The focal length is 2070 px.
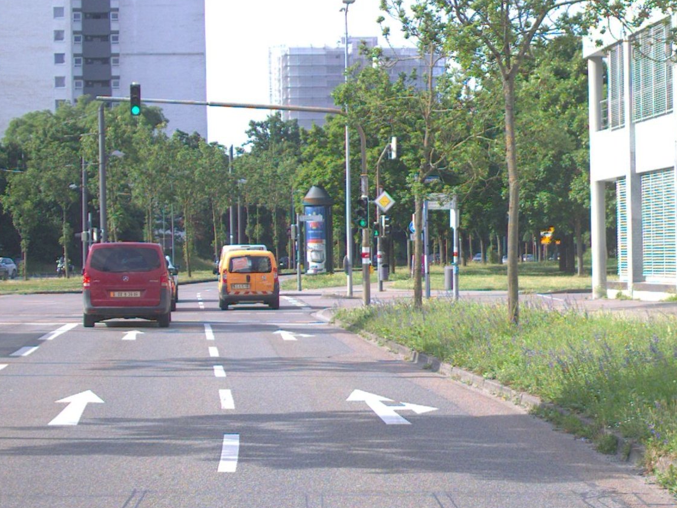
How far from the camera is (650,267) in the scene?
52829 millimetres

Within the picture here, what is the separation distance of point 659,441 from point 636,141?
131 feet

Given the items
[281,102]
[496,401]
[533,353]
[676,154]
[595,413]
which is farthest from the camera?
[281,102]

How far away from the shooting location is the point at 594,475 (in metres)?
14.6

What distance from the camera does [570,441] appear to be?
17.3 m

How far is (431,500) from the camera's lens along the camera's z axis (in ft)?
43.2

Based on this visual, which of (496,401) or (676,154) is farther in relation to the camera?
(676,154)

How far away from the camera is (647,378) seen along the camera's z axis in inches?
747

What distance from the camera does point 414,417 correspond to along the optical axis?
64.0 ft

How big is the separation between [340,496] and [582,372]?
868cm

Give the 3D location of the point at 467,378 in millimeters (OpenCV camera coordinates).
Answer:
(1634, 1564, 26108)

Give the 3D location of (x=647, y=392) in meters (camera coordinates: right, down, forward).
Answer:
(2.74, 1.22, 18.25)

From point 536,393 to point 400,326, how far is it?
53.4 feet

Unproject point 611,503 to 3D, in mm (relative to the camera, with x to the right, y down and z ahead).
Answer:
(1744, 1580, 13155)

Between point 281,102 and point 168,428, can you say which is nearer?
point 168,428

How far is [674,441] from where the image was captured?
15.1 meters

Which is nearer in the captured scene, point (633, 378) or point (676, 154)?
point (633, 378)

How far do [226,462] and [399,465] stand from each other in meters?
1.29

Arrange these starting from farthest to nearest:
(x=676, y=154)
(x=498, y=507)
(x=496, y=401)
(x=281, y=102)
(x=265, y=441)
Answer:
(x=281, y=102)
(x=676, y=154)
(x=496, y=401)
(x=265, y=441)
(x=498, y=507)

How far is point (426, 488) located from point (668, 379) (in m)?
4.59

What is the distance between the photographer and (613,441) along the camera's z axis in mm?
16965

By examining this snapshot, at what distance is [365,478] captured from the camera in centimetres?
1449

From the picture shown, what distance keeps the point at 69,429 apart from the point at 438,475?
4574 mm
